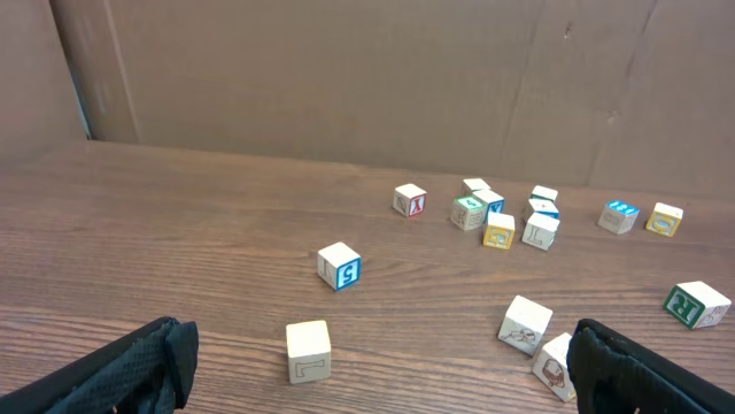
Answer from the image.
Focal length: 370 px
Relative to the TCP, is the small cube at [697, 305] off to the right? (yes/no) Yes
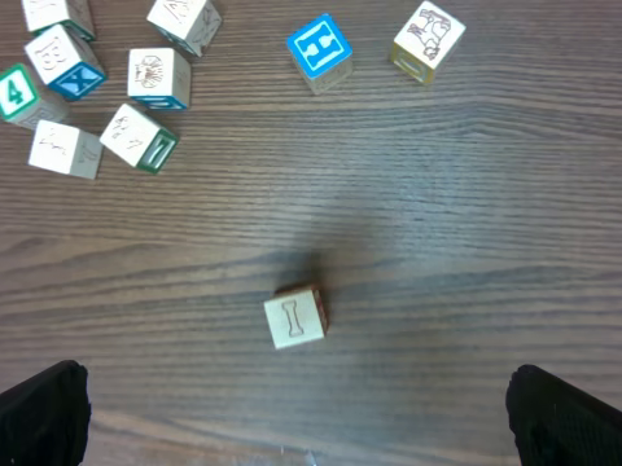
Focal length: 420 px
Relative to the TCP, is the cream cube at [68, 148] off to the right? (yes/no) No
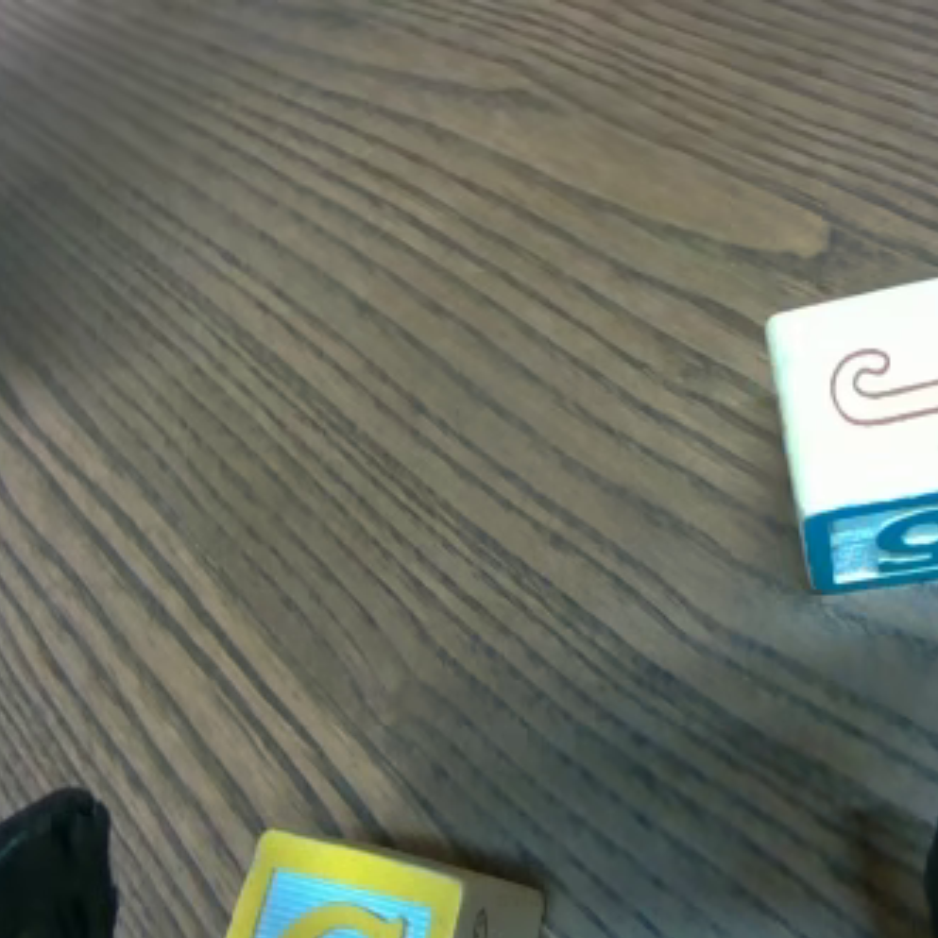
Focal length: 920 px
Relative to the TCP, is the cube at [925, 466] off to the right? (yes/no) Yes
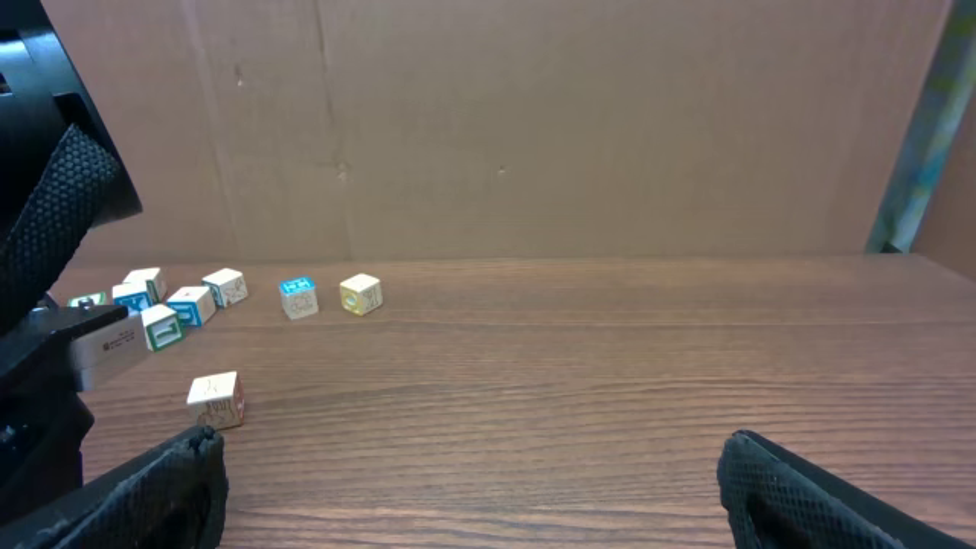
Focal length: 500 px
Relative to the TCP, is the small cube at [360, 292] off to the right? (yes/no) No
